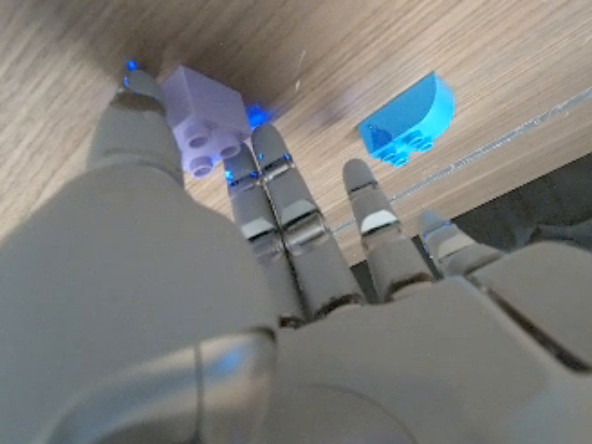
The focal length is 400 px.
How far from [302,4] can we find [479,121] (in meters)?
0.201

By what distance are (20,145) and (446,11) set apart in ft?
0.577

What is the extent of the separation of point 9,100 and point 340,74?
12.7 cm

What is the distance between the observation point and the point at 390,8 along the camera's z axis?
0.495 ft

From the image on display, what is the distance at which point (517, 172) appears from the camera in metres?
0.472

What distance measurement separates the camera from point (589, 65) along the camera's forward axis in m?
0.265

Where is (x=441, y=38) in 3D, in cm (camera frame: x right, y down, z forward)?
(6.6, -7.7, 18.1)

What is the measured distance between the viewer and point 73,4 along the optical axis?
0.107 meters

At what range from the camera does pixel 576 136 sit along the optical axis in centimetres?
42.0

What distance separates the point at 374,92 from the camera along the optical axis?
0.204 meters

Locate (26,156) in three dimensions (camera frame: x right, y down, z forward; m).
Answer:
(-0.107, -0.024, 0.157)

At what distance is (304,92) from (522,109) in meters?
0.198

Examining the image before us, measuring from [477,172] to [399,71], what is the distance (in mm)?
256

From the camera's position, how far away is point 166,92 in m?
0.143

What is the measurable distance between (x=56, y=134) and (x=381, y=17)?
0.433 feet

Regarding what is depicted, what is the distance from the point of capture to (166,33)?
0.127 meters

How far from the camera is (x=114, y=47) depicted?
4.90 inches

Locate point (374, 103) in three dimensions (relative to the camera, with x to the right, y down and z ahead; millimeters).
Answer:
(42, -58, 212)
